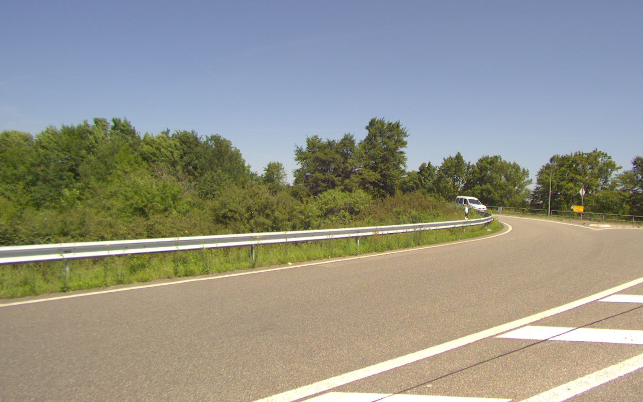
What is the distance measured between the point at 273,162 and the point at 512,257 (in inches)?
2789

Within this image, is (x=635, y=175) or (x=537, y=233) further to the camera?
(x=635, y=175)

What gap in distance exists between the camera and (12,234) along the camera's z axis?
34.3 ft

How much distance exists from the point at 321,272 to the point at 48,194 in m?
46.2

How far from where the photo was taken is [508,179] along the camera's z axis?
199 feet

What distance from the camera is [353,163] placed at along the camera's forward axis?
42.4 metres

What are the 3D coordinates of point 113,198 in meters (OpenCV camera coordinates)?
(-16.03, -0.19, 32.87)

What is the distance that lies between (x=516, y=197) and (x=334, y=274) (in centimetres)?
5723

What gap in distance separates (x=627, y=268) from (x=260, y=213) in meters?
10.9

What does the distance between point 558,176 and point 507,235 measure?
4532cm

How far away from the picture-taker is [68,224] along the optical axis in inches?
436

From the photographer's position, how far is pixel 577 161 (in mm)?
53092

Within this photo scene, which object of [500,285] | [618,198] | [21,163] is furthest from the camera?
[618,198]

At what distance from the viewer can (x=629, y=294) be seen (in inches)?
254

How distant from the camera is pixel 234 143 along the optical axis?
254 ft

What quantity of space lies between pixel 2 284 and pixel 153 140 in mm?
65507

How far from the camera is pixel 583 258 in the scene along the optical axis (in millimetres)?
10285

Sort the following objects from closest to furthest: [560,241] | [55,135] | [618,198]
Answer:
[560,241] → [618,198] → [55,135]

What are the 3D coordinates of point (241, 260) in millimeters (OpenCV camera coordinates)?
(-1869, 1340, 9758)

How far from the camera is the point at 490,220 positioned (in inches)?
995

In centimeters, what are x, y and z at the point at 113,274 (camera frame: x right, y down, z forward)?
(-386, 132, 790)

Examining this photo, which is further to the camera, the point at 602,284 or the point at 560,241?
the point at 560,241

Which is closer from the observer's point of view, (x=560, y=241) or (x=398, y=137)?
(x=560, y=241)
